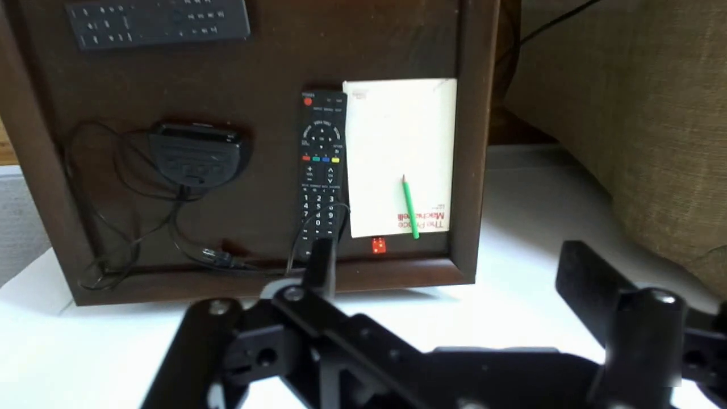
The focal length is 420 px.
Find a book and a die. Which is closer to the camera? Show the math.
Book: at (395, 136), depth ~ 47.9 cm
Die: at (378, 245), depth ~ 53.1 cm
Depths: 47.9 < 53.1
Closer to the camera: book
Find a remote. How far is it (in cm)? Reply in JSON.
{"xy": [159, 25], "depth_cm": 40.7}
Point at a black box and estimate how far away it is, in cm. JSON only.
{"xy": [196, 155], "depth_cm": 44.2}
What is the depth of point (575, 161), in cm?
109.2
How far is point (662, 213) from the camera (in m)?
0.55
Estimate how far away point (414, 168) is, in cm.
49.4
